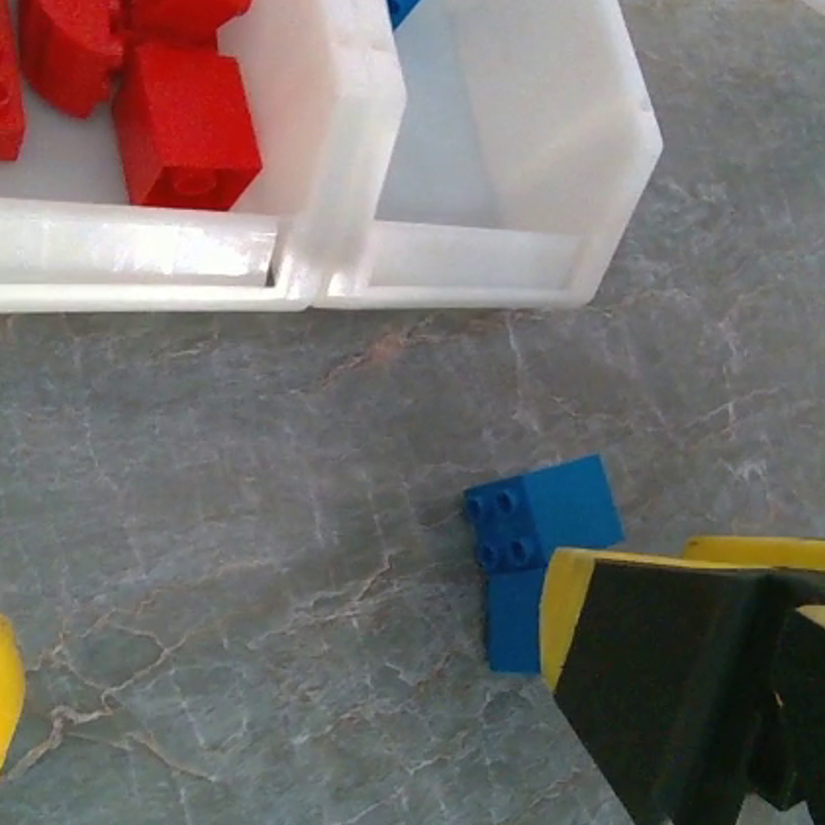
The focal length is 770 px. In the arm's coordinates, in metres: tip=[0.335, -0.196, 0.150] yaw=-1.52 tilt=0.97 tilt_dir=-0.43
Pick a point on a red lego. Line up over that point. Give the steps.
Red lego: pixel (181, 104)
Going straight down, the gripper lands at: (105, 658)
Error right in the image ≈ -0.006 m (measured parallel to the ground, though from here the point appears right of the landing spot)
Error up in the image ≈ 0.149 m
Image right, in the arm's axes = (cos(yaw), sin(yaw)) = (cos(-1.52), sin(-1.52)) = (0.051, -0.999)
Image up, in the arm's axes = (-sin(yaw), cos(yaw)) = (0.999, 0.051)
Move = error right × image right + error up × image up = -0.006 × (0.051, -0.999) + 0.149 × (0.999, 0.051) = (0.149, 0.014) m
New position = tip + move = (0.335, -0.196) + (0.149, 0.014) = (0.484, -0.182) m
Length of the move = √(0.149² + 0.014²) = 0.150 m
Lined up already (within 0.02 m)? 0.150 ≥ 0.02, so no
